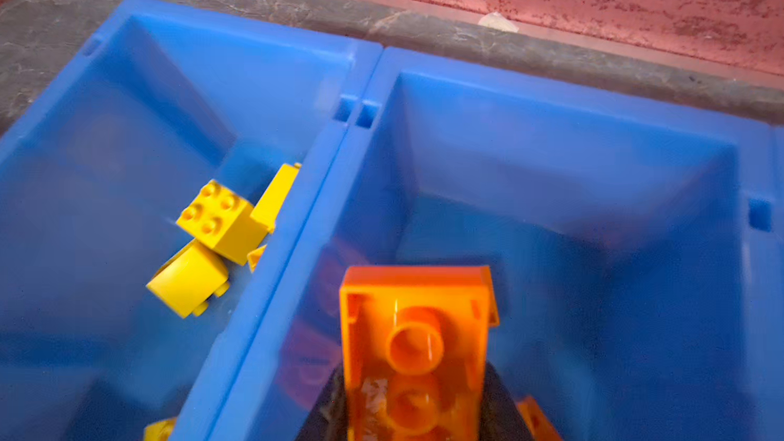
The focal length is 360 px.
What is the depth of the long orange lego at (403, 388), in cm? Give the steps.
True size ≈ 3.1 cm
Opposite edges: (345, 388), (482, 388)
Apparent size = 482 − 345 = 137 px
Depth = focal length × true size ÷ apparent size = 360 × 3.1 ÷ 137 = 8.1 cm
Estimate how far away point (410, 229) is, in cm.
23.7
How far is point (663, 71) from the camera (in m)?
0.276
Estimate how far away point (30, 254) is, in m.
0.171
